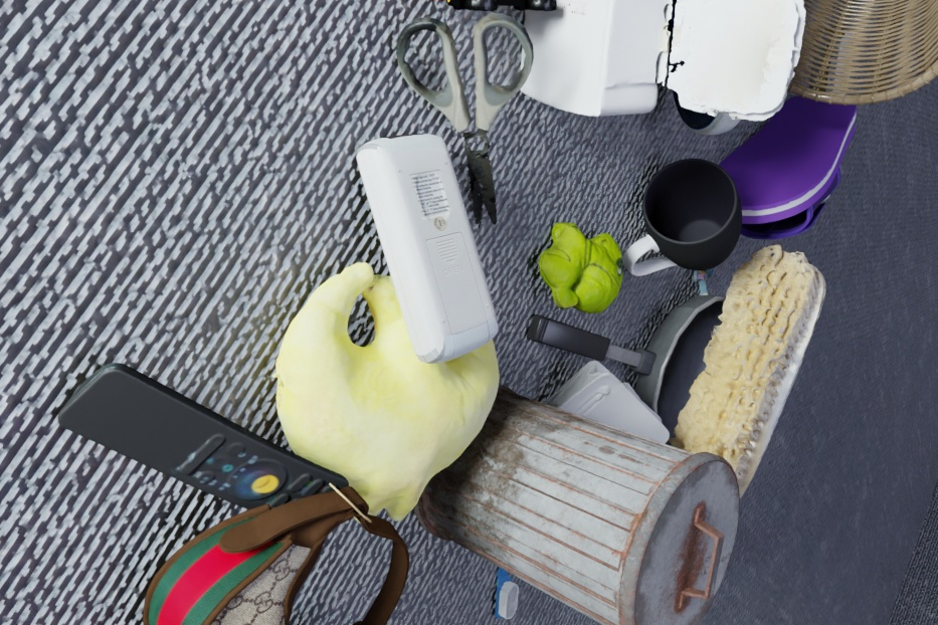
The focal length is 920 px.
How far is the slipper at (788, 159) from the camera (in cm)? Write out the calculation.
Edges: (742, 218), (856, 110)
True size across the line of sight ≈ 16.7 cm
Apparent size = sqrt((856 - 742)^2 + (218 - 110)^2) = 157 px
Depth = focal length * true size / apparent size = 920 * 16.7 / 157 = 97.9 cm
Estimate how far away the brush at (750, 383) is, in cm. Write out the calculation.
Edges: (795, 251), (716, 455)
True size across the line of sight ≈ 21.0 cm
Apparent size = sqrt((795 - 716)^2 + (455 - 251)^2) = 219 px
Depth = focal length * true size / apparent size = 920 * 21.0 / 219 = 88.2 cm
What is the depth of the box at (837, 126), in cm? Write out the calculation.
Edges: (827, 25), (832, 193)
True size across the line of sight ≈ 20.4 cm
Apparent size = sqrt((832 - 827)^2 + (193 - 25)^2) = 168 px
Depth = focal length * true size / apparent size = 920 * 20.4 / 168 = 111.7 cm
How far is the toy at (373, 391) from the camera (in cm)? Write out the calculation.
Edges: (295, 315), (465, 450)
True size across the line of sight ≈ 13.3 cm
Apparent size = sqrt((465 - 295)^2 + (450 - 315)^2) = 217 px
Depth = focal length * true size / apparent size = 920 * 13.3 / 217 = 56.4 cm
